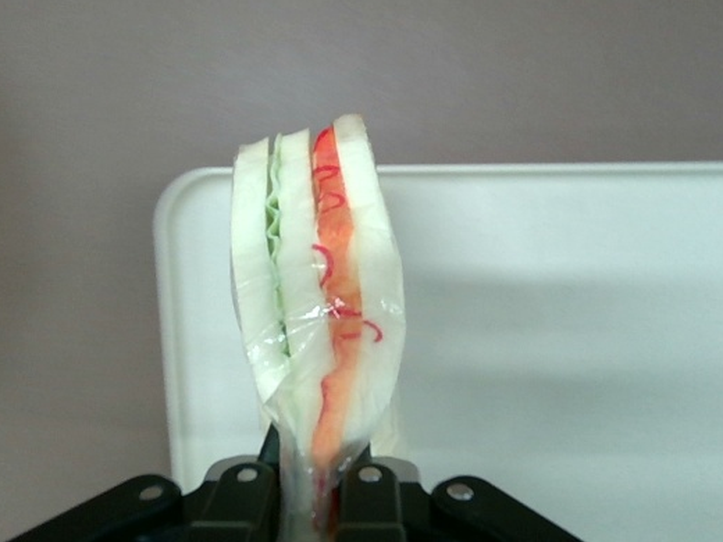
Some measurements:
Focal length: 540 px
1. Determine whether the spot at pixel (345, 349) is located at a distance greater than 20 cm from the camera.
no
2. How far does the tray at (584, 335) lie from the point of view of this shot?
about 30.0 cm
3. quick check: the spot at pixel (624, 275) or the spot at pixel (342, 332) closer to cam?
the spot at pixel (342, 332)
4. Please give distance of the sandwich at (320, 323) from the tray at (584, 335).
about 21.2 cm
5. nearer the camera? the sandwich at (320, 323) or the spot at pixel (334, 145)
the sandwich at (320, 323)
